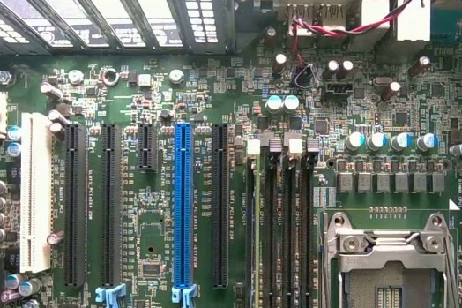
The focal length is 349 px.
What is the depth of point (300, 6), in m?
0.182
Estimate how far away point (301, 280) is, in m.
0.195
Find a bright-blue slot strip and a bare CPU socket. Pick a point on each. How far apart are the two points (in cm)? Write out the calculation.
Bright-blue slot strip: pixel (182, 211), depth ≈ 19.1 cm
Bare CPU socket: pixel (390, 298), depth ≈ 19.5 cm
Offset across the image ≈ 12.6 cm
Depth offset = 19.5 - 19.1 = 0.4 cm
Straight-line distance = sqrt(offset across the image^2 + depth offset^2) = sqrt(12.6^2 + 0.4^2) = 12.6 cm
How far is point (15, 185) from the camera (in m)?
0.198
